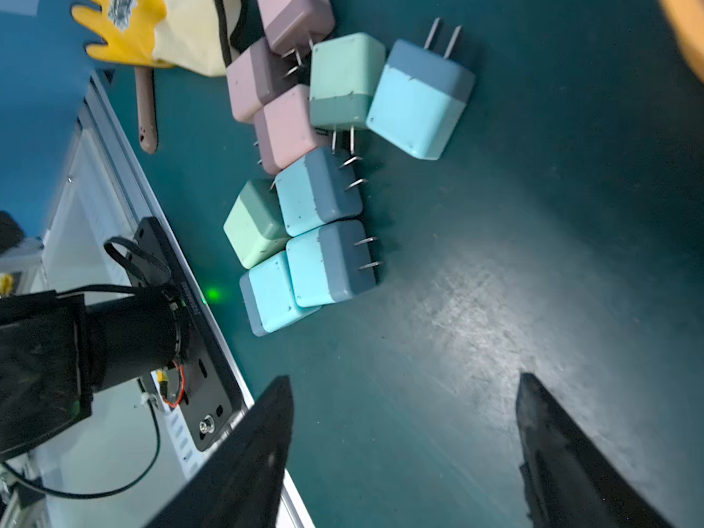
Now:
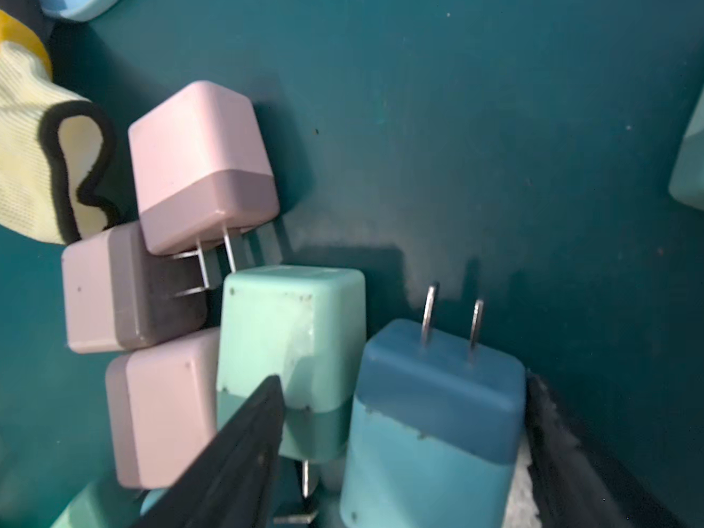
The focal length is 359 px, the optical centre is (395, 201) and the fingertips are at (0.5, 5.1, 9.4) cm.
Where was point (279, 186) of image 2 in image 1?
[335, 13]
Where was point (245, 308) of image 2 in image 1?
[322, 55]
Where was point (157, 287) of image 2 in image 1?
[275, 71]
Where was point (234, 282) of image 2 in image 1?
[317, 46]
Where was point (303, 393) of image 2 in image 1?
[350, 86]
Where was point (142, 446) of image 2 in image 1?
[274, 145]
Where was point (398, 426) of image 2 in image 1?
[400, 74]
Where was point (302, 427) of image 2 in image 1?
[351, 102]
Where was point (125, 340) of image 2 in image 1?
[262, 97]
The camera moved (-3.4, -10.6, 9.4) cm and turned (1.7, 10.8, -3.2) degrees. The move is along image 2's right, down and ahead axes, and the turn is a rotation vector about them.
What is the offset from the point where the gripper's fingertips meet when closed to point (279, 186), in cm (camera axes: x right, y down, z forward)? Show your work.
In image 1: (335, 13)
Lens distortion: small, but non-square pixels can throw off triangulation
Depth: about 13.4 cm
Right of the camera = (x - centre x) * depth / focal length = (279 - 395) * 13.4 / 359 = -4.3 cm
Down from the camera = (y - centre y) * depth / focal length = (186 - 201) * 13.4 / 359 = -0.6 cm
From the fingertips = (right, down, depth) - fingertips = (-4.3, -0.6, 13.4) - (0.5, 5.1, 9.4) = (-4.8, -5.7, 4.0) cm
Would the fingertips close on that exact spot? no
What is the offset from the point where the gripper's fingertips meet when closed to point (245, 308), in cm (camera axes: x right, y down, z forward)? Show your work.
In image 1: (322, 55)
Lens distortion: small, but non-square pixels can throw off triangulation
Depth: about 10.6 cm
Right of the camera: about -4.4 cm
Down from the camera: about 3.0 cm
From the fingertips = (right, down, depth) - fingertips = (-4.4, 3.0, 10.6) - (0.5, 5.1, 9.4) = (-4.9, -2.1, 1.2) cm
Would the fingertips close on that exact spot? no
